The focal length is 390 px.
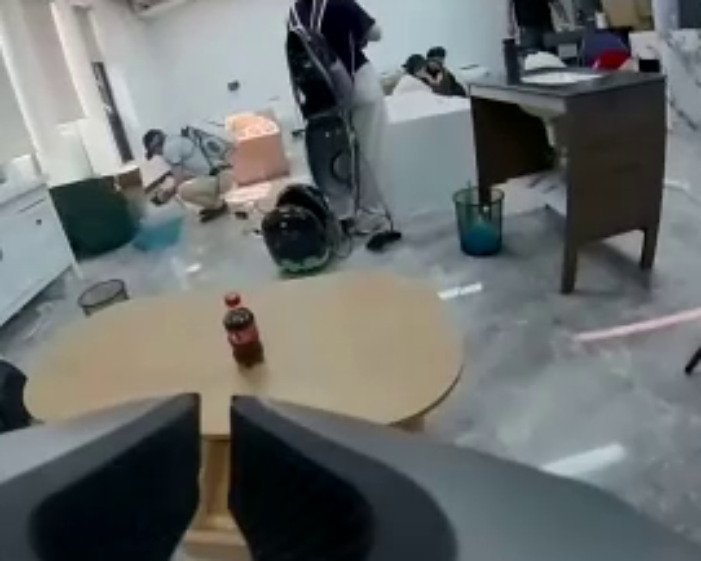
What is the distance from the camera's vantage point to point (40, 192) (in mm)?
1906

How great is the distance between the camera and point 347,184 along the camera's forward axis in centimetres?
221.8

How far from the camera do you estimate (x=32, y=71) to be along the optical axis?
2342 mm

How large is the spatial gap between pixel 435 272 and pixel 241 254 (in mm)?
1182

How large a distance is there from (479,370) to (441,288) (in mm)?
516

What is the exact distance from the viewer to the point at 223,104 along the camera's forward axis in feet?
16.304

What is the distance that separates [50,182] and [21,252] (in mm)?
1452

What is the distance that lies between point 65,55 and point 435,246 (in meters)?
4.176

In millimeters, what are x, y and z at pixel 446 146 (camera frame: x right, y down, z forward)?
(612, -797, 2385)

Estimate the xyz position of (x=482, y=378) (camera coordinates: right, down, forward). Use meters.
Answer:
(0.431, 0.318, 1.326)

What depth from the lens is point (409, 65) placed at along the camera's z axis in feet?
12.970

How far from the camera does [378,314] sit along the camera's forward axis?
90.5 cm

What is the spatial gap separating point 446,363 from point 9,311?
2.165 m

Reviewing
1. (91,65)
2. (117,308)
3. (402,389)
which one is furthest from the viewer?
(91,65)

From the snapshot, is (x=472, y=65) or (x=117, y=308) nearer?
(x=117, y=308)

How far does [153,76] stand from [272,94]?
178.1 centimetres

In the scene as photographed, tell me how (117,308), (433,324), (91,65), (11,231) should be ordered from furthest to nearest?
(91,65)
(11,231)
(117,308)
(433,324)

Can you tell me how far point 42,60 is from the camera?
8.632ft

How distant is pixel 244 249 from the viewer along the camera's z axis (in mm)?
2464

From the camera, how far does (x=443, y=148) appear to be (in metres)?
2.393

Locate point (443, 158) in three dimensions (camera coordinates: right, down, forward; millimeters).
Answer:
(598, -728, 2426)

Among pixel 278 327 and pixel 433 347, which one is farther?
pixel 278 327

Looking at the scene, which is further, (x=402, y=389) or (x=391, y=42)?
(x=391, y=42)
